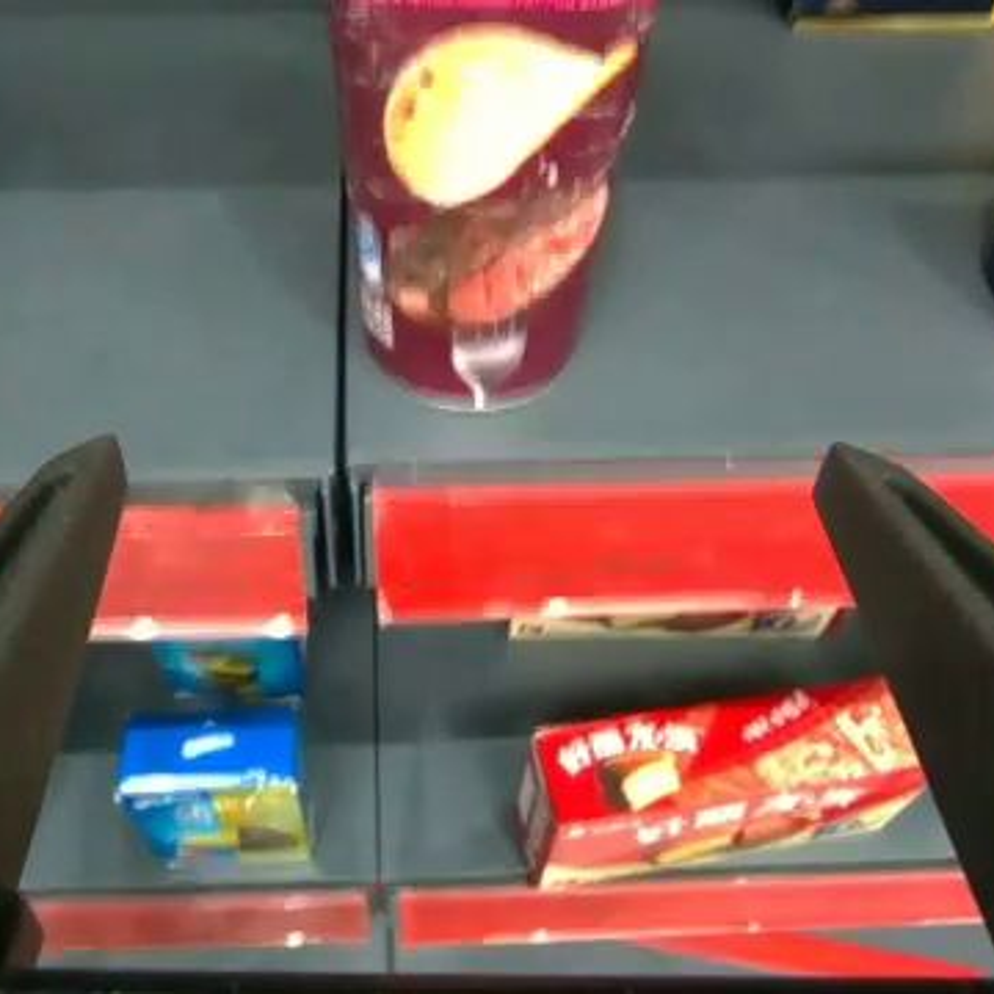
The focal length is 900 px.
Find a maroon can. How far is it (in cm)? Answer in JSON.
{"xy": [487, 84], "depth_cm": 18.4}
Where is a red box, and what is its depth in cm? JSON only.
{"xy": [683, 785], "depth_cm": 46.9}
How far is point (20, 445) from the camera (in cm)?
25.0
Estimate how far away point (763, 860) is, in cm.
53.9
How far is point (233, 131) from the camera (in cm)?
34.3
